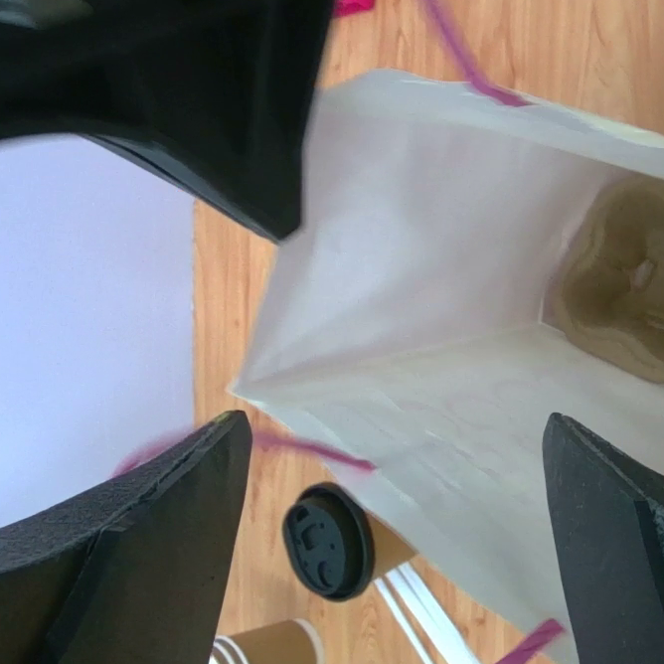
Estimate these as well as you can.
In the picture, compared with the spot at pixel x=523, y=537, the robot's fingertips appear higher.
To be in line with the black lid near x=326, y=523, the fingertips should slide 54 mm to the left.
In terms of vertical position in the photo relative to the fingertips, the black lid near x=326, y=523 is further down.
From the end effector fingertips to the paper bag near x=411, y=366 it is 152 mm.
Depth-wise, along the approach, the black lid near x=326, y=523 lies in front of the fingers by 123 mm.
